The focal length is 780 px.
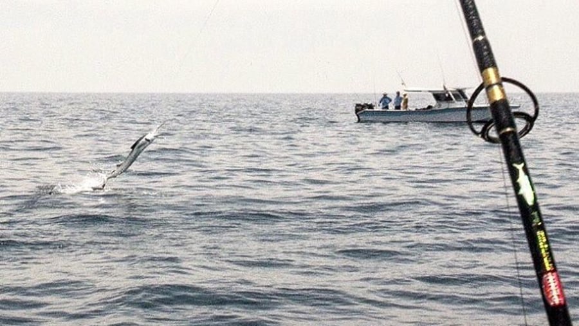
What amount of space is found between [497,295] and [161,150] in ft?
87.6

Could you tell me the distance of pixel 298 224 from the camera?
15.6 metres

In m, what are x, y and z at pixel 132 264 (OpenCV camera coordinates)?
(-2.41, 1.56, 12.00)

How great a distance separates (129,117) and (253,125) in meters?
18.9

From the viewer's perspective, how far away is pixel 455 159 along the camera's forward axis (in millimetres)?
31266

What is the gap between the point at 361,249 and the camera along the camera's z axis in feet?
43.0

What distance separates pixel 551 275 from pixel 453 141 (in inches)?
1543

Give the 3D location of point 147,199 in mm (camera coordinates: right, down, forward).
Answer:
(-3480, 895, 19125)

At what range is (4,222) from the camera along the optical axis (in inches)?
606

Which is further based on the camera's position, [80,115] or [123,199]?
[80,115]

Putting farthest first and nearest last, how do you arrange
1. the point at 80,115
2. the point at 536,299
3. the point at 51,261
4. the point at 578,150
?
1. the point at 80,115
2. the point at 578,150
3. the point at 51,261
4. the point at 536,299

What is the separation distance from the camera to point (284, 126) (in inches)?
2327

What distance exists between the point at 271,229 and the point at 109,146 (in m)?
24.6

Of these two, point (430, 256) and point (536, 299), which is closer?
point (536, 299)

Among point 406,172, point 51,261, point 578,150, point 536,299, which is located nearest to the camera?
point 536,299

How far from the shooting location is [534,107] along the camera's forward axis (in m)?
3.86

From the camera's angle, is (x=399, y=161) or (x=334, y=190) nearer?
(x=334, y=190)

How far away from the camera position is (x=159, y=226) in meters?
15.3

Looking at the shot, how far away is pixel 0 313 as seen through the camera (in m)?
9.34

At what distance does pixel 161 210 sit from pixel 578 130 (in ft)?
138

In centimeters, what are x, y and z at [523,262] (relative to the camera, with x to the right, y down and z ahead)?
(368, 156, 1230)

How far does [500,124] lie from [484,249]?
34.2ft

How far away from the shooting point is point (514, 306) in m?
9.91
